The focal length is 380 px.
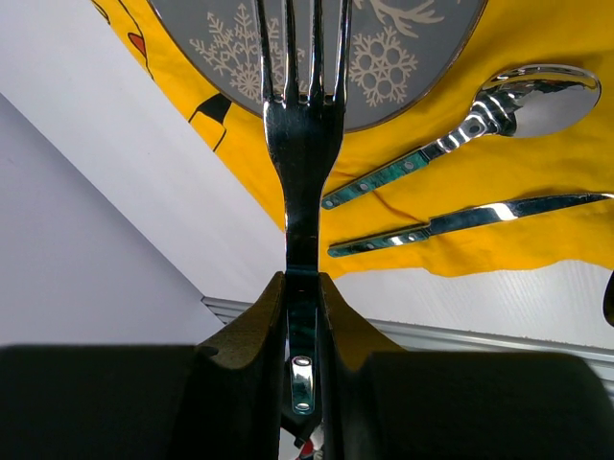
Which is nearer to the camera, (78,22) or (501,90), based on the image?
(501,90)

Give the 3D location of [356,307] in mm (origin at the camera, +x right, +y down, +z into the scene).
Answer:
(58, 94, 455)

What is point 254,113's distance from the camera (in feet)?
0.88

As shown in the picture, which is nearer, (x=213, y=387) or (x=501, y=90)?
(x=213, y=387)

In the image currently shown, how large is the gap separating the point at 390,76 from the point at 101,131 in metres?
0.39

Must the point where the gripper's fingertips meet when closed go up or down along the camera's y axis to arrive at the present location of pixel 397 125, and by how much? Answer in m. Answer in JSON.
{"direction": "up", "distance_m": 0.083}

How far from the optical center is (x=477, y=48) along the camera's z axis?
0.599 feet

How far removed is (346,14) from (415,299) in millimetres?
319

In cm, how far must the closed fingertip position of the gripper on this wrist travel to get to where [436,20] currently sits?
13.6

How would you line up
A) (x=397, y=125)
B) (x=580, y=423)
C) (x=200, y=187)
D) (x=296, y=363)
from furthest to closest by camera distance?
(x=200, y=187) > (x=397, y=125) > (x=296, y=363) > (x=580, y=423)

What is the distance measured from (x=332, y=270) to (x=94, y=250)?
0.45 metres

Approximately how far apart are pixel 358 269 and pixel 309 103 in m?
0.29

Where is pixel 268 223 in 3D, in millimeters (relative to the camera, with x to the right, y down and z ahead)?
(-44, -6, 413)

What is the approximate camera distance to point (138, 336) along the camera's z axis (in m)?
0.67

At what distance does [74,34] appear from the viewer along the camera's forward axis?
34.1 centimetres

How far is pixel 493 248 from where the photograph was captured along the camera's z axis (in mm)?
274

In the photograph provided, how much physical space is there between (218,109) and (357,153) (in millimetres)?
120

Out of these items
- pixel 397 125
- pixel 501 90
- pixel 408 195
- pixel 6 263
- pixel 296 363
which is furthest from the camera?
pixel 6 263

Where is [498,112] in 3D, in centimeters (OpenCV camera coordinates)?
(9.6, -5.9, 18.9)

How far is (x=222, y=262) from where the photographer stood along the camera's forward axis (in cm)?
56.5

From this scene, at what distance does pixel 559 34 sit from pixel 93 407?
8.09 inches

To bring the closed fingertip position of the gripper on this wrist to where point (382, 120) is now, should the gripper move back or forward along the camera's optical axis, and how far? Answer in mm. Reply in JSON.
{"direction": "forward", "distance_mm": 73}

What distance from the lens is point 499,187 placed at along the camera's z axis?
0.769 ft

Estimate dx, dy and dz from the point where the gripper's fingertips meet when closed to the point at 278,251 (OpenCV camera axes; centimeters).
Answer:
(-3.3, 0.8, 29.8)

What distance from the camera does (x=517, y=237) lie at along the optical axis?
0.838 feet

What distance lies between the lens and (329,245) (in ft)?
1.24
